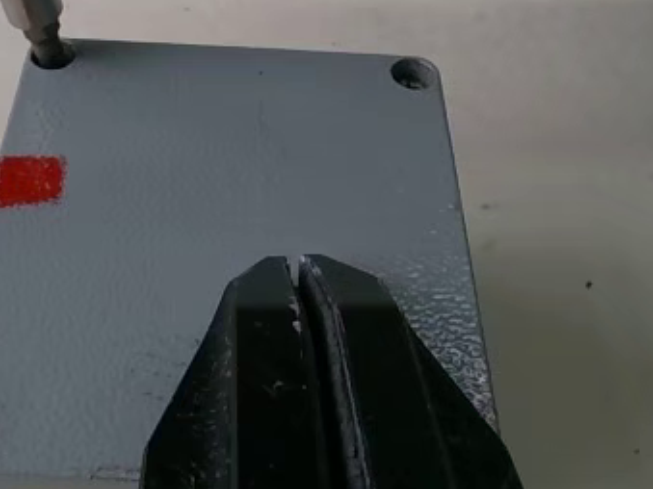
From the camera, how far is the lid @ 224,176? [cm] 11.3 centimeters.
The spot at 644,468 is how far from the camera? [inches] 6.2 inches.
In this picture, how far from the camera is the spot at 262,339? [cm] 8.0 centimeters.
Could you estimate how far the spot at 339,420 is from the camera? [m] 0.070 meters.
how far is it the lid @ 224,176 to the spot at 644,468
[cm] 10.4 centimeters.
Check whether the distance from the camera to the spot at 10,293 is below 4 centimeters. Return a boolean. False
